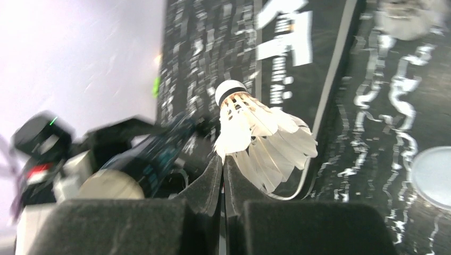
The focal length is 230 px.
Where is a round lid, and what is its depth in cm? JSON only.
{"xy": [431, 164], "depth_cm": 24.9}
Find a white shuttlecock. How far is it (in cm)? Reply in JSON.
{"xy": [265, 137], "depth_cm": 14.7}
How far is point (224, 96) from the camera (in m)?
0.174
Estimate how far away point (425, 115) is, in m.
0.255
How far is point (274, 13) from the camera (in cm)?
40.2
